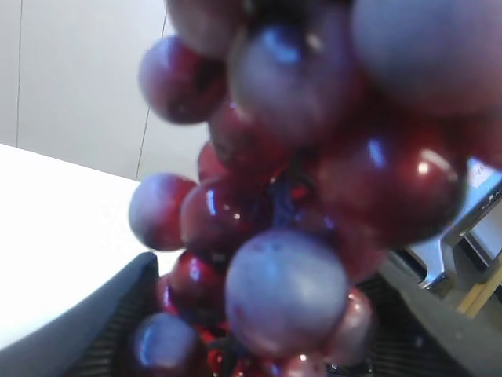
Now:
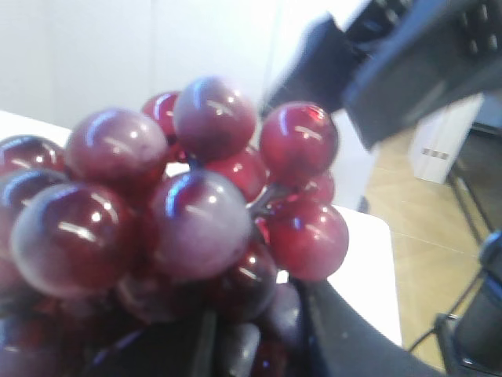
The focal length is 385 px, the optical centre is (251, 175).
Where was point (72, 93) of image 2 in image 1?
out of view
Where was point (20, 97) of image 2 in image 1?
out of view
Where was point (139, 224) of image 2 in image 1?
moved
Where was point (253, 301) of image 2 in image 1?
moved
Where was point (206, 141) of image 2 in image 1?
moved
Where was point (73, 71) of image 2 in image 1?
out of view
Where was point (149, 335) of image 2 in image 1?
on the gripper
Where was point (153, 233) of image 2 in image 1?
moved
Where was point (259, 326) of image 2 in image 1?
moved
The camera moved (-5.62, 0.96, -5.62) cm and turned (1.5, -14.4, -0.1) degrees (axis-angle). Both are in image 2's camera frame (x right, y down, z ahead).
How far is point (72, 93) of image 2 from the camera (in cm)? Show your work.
Same point in image 1: out of view, so can't triangulate
Estimated depth ≈ 65.5 cm
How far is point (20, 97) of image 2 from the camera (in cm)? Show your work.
Same point in image 1: out of view, so can't triangulate
Estimated depth ≈ 62.6 cm
